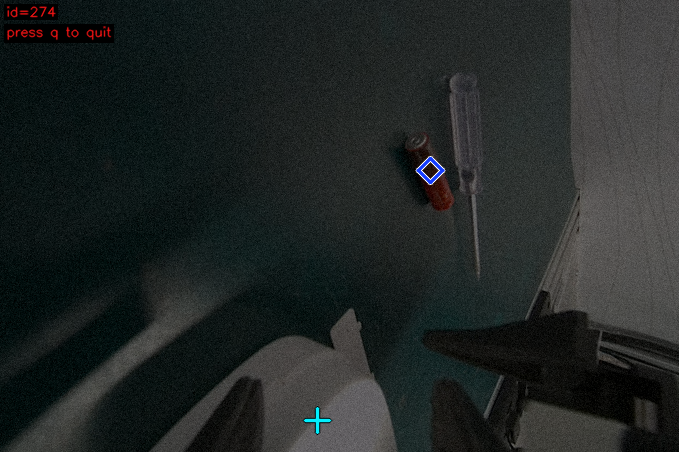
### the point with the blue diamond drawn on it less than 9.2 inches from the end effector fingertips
yes

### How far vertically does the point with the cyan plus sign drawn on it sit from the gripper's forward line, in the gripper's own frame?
0.6 inches down

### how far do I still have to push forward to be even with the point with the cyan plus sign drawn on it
0.2 inches

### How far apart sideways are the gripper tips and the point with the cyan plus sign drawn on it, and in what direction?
0.4 inches left

